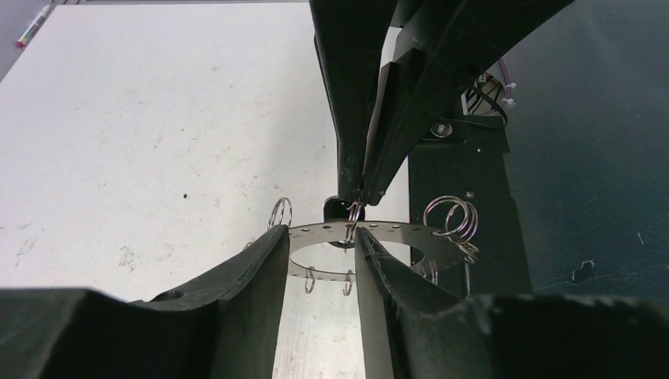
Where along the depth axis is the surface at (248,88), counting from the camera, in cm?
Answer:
55.5 centimeters from the camera.
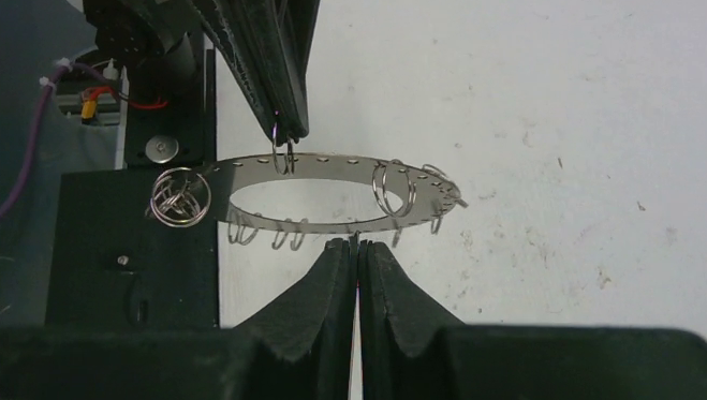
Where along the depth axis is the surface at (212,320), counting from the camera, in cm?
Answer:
38.3 centimeters from the camera.
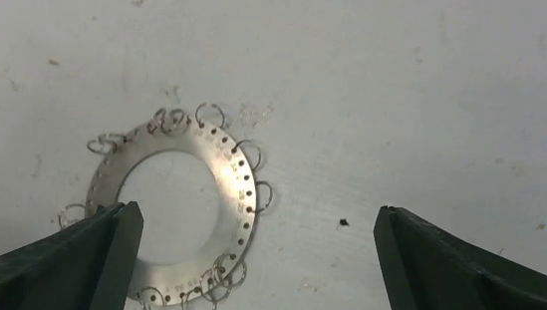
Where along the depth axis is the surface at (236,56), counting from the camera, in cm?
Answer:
33.8 centimeters from the camera.
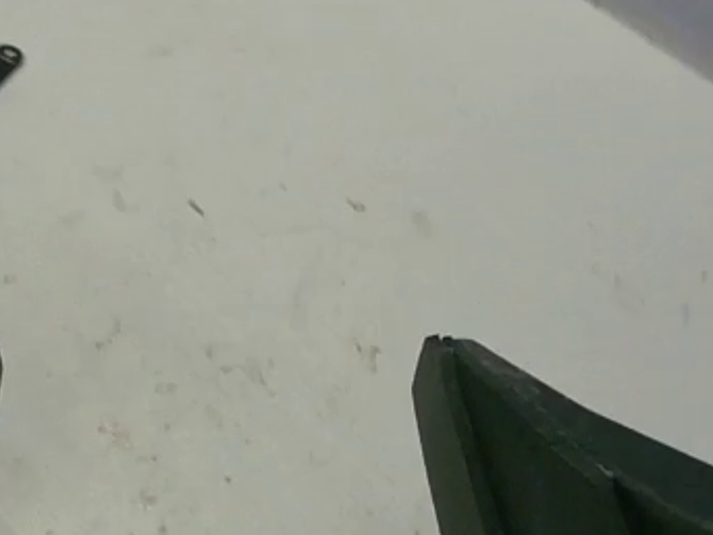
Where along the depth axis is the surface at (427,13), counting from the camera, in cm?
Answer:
63.9 centimeters from the camera.
